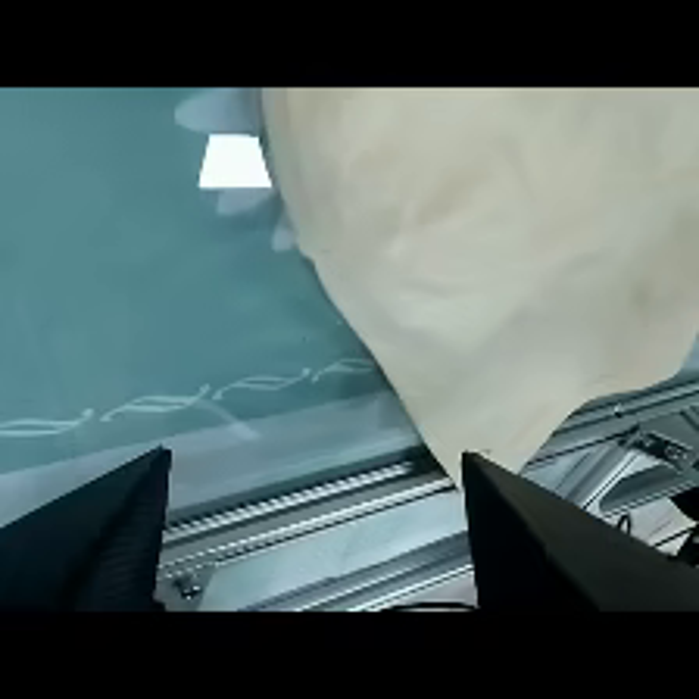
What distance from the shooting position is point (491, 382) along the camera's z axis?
0.324m

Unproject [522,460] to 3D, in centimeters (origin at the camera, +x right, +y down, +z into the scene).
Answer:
(10.8, 5.4, 41.0)

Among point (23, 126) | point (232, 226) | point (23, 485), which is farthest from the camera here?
point (23, 485)

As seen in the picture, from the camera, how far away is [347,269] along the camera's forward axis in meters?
0.224

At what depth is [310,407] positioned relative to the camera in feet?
0.902

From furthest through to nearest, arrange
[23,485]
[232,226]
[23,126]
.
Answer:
1. [23,485]
2. [232,226]
3. [23,126]

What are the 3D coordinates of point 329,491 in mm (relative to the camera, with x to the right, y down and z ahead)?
(2, 58, 336)

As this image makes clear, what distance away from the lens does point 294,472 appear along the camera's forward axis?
0.308m

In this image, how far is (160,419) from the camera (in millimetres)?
238

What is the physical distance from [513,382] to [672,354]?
0.412 ft

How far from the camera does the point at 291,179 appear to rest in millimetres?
188

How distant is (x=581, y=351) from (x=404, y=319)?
0.129 meters

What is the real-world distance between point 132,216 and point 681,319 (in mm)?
299

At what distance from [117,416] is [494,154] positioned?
136 mm

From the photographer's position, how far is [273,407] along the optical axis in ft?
0.863

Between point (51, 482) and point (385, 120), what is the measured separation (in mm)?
149

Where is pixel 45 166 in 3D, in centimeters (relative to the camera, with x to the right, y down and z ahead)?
(-5.8, -4.1, 15.6)

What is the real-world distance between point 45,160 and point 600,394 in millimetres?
320

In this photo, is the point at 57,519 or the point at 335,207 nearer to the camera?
the point at 57,519

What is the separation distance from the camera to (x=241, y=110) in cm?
16.7

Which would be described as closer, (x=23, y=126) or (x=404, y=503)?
(x=23, y=126)

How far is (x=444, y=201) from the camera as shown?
22.1 cm

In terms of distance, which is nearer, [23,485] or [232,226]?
[232,226]
